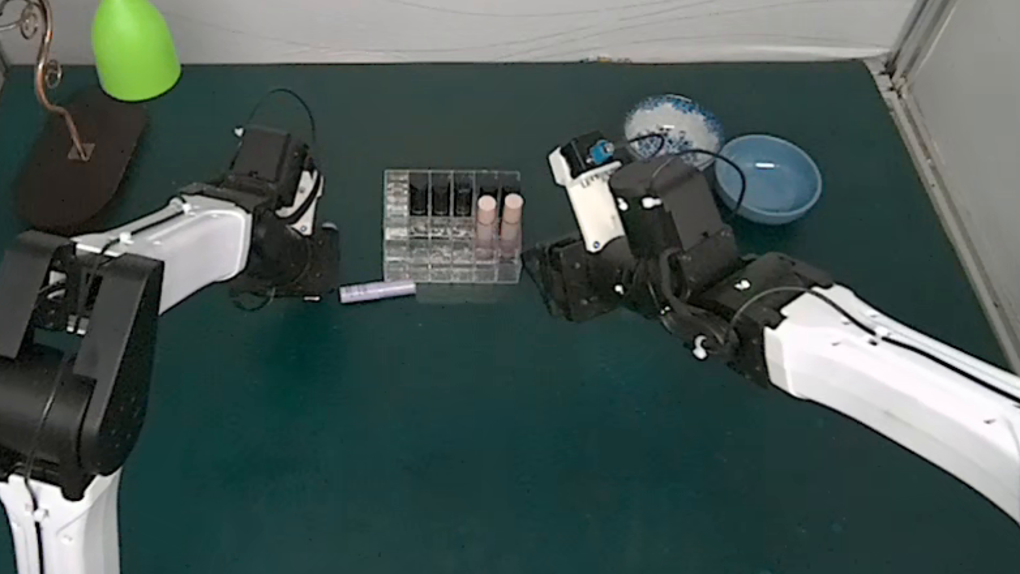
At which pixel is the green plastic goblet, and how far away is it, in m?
(136, 56), 0.938 m
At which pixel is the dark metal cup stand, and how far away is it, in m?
(80, 165), 1.114 m
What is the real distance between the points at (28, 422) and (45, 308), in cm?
7.6
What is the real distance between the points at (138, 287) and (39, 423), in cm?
9.0
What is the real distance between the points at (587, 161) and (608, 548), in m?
0.36
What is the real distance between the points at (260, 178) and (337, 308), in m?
0.22
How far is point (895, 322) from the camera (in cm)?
57.4
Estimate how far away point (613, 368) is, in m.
0.97
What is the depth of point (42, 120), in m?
1.16
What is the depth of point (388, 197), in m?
1.04
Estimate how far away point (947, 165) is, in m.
1.20
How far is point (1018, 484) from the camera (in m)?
0.47
